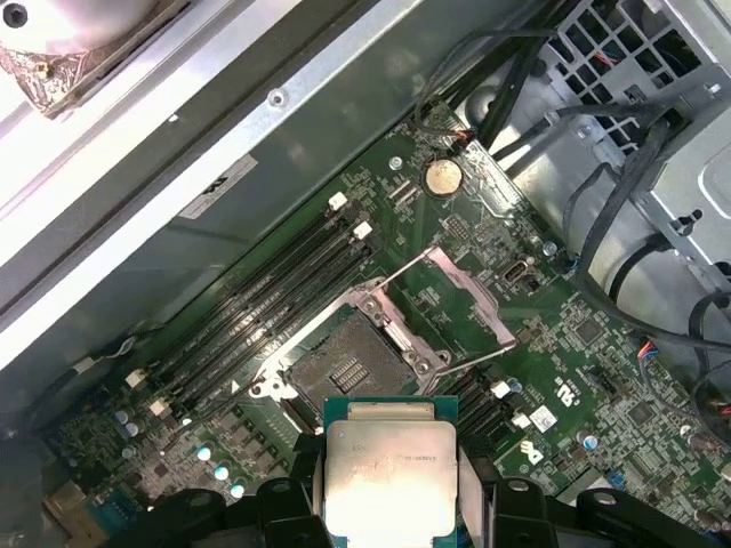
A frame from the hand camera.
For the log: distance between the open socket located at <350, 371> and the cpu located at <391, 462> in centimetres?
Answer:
12.1
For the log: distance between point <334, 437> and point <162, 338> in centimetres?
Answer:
16.3
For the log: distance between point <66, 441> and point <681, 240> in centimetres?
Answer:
33.8
